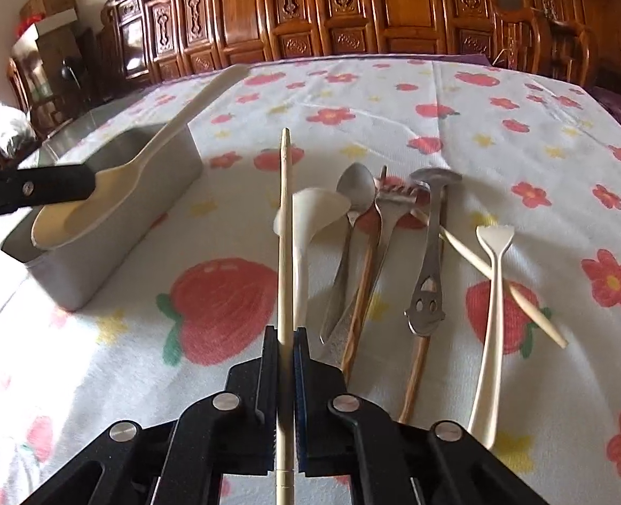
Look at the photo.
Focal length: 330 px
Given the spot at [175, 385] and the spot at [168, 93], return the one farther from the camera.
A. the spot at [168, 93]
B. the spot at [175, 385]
A
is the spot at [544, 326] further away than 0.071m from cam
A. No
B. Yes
B
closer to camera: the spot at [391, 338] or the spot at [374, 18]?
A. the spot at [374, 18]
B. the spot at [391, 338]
B
